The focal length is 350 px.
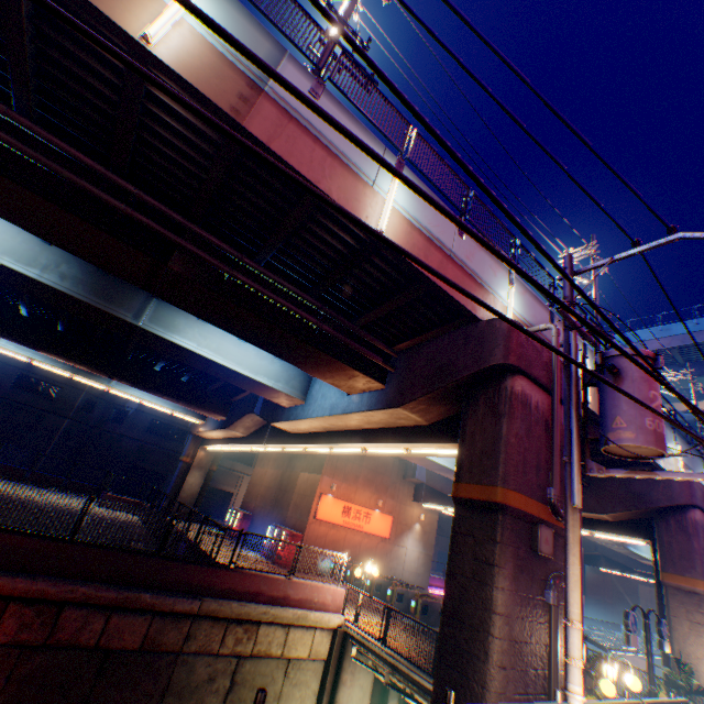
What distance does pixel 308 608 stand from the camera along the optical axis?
13.8 m

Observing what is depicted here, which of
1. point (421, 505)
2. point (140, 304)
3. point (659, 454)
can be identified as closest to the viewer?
point (659, 454)

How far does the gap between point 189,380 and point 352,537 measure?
15.6 meters

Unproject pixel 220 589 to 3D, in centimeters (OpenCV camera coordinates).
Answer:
(-452, 815, 1211)

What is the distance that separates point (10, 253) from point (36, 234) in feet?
12.0

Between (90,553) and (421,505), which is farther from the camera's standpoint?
(421,505)

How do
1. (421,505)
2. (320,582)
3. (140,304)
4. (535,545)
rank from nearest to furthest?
1. (535,545)
2. (140,304)
3. (320,582)
4. (421,505)

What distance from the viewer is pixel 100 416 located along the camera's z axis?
129 feet

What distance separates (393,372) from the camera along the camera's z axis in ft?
38.2

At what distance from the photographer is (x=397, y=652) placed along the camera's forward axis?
11.8 m

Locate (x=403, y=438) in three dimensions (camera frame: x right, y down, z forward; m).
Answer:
(1.74, 2.94, 11.98)

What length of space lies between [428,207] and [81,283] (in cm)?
1148

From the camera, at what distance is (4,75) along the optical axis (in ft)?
22.4

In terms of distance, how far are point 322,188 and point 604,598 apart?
64674mm

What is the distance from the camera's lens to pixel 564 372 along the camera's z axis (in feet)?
21.7

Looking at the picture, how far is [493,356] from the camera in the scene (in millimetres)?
8734

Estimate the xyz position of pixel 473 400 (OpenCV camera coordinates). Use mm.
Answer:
(3186, 1283, 9227)

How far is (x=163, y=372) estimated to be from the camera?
22.8 m

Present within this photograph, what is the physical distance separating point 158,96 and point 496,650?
11.9 m

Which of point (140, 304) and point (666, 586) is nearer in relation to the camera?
point (140, 304)

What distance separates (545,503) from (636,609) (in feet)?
185

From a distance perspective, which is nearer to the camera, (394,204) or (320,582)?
(394,204)

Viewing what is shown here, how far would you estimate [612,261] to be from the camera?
714 cm
